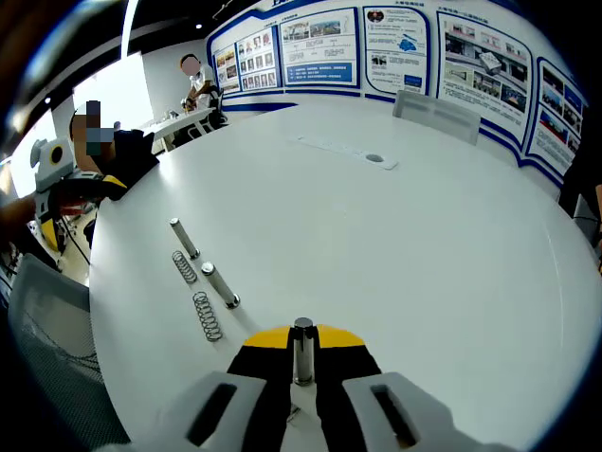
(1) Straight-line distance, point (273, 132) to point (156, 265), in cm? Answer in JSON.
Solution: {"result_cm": 52.3}
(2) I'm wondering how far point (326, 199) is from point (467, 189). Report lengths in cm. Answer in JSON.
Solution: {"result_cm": 30.9}
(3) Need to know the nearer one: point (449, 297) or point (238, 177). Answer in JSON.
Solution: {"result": "point (449, 297)"}
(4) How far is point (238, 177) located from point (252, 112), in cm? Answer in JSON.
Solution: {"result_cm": 356.6}
